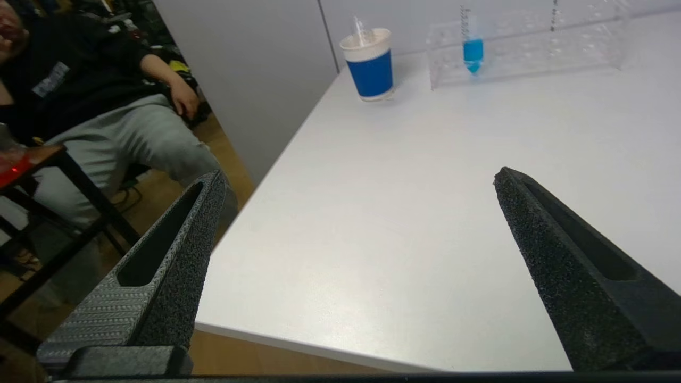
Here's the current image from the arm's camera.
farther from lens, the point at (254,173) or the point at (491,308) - the point at (254,173)
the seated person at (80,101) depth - 1330 millimeters
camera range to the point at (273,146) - 1047 millimeters
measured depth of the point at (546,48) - 501 millimeters
